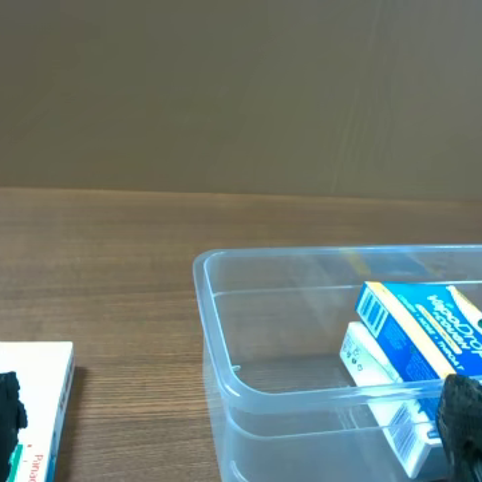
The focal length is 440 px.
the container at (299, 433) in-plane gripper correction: right 1.3 inches; down 4.1 inches
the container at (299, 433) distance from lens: 8.3 inches
